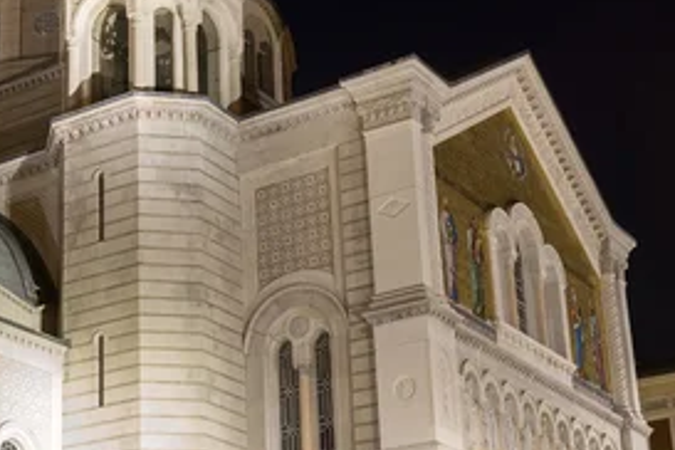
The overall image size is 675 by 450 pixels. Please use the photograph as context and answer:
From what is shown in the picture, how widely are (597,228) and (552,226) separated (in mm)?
2678

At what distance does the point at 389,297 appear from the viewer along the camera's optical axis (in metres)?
29.1

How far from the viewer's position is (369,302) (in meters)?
29.4

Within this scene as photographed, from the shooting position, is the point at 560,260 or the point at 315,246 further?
the point at 560,260

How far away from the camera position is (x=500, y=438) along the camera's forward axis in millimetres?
31140

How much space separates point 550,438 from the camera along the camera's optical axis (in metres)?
33.5

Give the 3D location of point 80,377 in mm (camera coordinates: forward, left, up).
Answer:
(30096, 5010, -2963)

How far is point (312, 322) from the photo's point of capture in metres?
30.4

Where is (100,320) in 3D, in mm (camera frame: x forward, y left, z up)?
(30389, 4660, -1866)

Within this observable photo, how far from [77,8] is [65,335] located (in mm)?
7698

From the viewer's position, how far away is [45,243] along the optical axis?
3311 centimetres

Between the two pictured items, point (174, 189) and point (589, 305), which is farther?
point (589, 305)

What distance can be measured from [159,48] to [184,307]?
6.59m

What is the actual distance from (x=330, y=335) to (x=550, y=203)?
9.46 meters

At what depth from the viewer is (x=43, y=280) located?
32243 millimetres

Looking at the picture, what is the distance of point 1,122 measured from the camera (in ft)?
125

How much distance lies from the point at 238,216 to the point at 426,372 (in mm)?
6061

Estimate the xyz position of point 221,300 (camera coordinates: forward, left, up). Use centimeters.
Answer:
(3090, 230, -150)

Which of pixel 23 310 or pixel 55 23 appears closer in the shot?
pixel 23 310

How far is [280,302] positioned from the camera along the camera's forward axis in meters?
31.0

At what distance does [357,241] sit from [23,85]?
38.4ft
